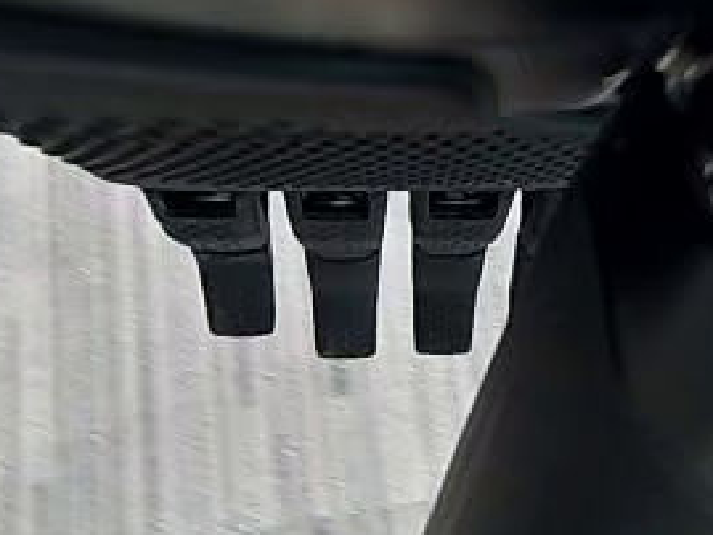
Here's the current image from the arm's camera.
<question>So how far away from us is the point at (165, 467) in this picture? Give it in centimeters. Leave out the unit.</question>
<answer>60.3</answer>
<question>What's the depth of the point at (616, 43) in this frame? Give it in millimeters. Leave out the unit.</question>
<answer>58</answer>
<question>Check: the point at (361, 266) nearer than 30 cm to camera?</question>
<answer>Yep</answer>
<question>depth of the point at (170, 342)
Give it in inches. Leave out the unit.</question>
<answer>24.6</answer>
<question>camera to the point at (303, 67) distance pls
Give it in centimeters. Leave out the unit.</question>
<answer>6.1</answer>
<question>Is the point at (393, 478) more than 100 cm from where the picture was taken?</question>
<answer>Nope</answer>
